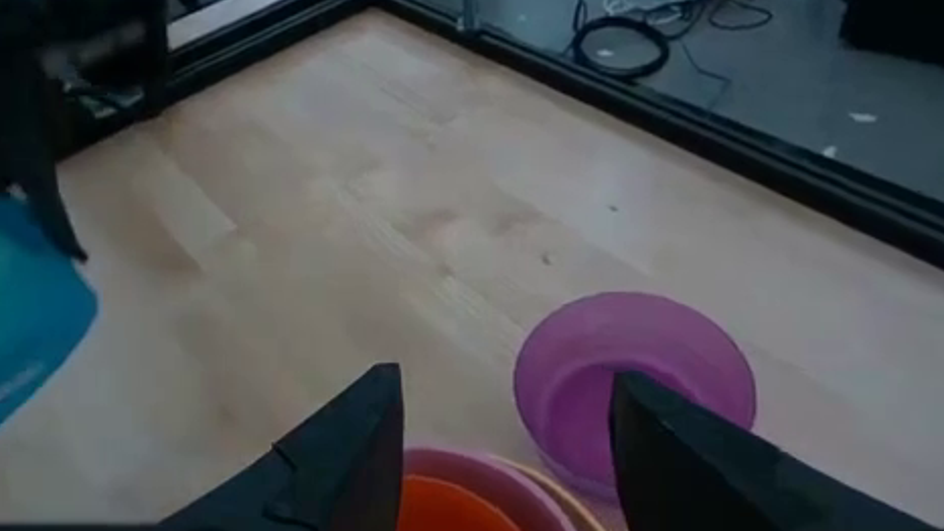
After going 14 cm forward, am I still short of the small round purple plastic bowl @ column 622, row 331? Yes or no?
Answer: yes
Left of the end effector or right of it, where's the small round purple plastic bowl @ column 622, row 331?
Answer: right
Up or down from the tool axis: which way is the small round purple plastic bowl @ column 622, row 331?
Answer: down
